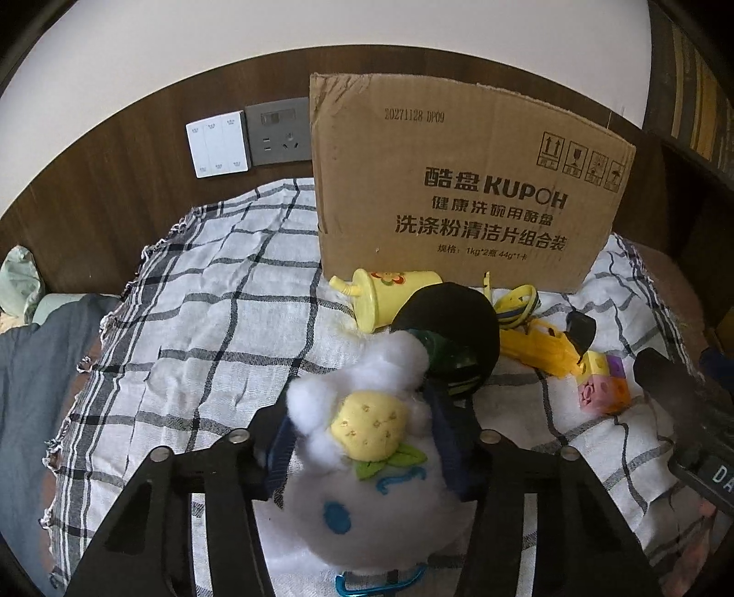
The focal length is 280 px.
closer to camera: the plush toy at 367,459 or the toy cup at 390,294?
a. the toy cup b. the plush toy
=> b.
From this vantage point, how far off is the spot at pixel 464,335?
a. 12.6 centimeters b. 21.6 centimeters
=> a.
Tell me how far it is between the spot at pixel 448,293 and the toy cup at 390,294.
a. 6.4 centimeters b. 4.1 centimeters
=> b.
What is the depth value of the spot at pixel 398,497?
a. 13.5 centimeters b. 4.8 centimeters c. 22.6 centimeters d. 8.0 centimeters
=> d.
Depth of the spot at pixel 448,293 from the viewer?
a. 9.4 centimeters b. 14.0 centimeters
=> b.
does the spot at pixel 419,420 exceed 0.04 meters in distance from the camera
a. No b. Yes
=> b.
